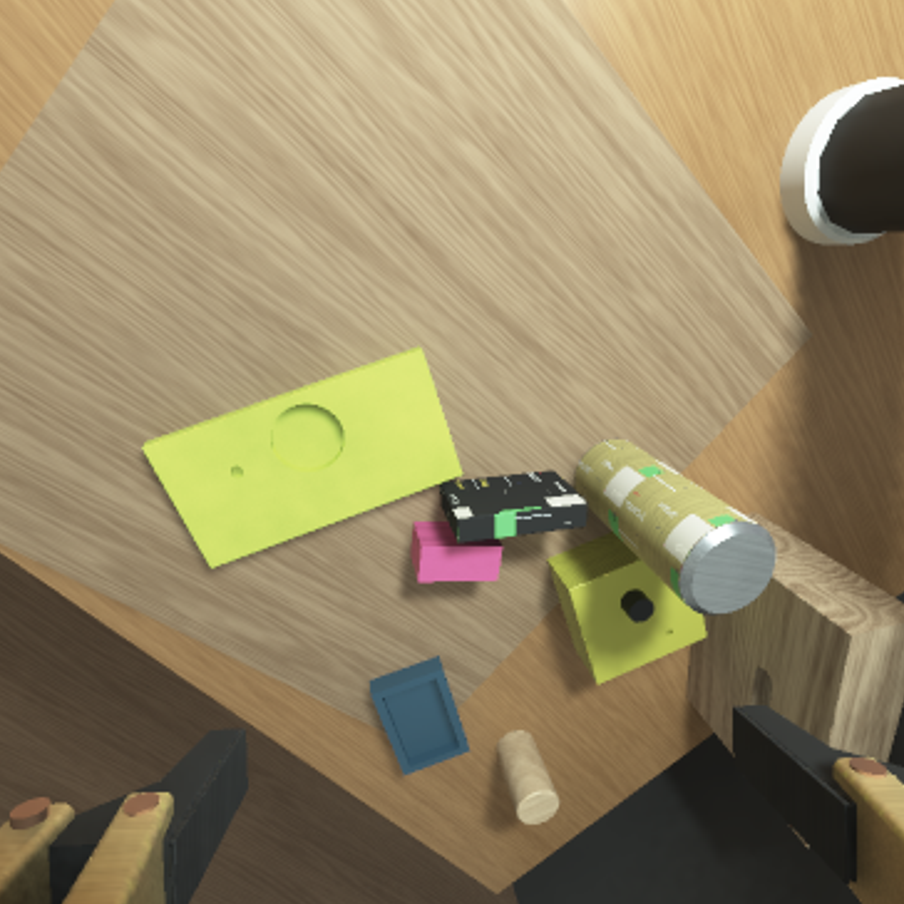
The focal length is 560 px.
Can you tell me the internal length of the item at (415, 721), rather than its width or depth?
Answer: 7 cm.
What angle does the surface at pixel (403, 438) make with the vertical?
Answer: 90 deg.
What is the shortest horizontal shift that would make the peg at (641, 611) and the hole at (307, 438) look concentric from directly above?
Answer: 24 cm.
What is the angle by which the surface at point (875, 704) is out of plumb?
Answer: 90 deg.
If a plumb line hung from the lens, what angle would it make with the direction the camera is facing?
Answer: 23 deg.
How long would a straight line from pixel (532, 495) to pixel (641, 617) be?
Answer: 12 cm.
